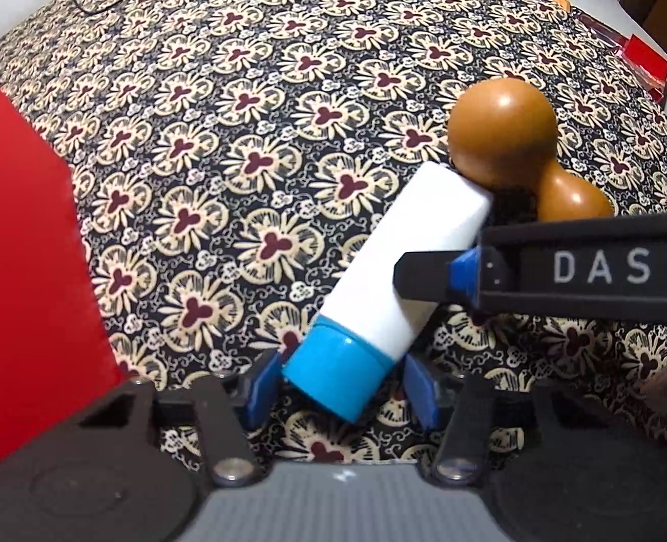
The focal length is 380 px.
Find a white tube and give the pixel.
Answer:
(417, 242)

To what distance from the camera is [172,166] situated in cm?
19.8

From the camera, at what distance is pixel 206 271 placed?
0.583ft

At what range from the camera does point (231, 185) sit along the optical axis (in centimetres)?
19.2

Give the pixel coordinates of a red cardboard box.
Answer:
[2, 257]

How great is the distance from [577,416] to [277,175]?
0.560ft

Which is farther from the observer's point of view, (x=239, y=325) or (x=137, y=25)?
(x=137, y=25)

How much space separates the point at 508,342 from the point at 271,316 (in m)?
0.109

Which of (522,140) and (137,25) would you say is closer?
(522,140)

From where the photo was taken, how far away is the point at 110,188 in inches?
7.71

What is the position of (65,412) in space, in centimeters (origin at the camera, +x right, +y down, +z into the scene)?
(-9.6, 5.0, 10.4)

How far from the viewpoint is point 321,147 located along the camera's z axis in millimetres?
196

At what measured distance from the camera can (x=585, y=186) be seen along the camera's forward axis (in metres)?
0.141

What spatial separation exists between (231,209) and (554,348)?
0.174 meters

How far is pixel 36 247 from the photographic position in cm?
13.4

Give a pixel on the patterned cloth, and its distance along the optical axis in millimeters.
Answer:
[232, 128], 205 millimeters

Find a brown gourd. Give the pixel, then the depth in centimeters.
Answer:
(499, 140), 14.2 centimeters

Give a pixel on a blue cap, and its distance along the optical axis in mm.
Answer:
[335,375], 131 mm

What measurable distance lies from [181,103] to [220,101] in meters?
0.027

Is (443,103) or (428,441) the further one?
(443,103)

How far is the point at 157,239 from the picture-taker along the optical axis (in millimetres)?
185

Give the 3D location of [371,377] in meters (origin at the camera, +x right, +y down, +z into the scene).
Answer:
(0.014, 0.039, 0.135)
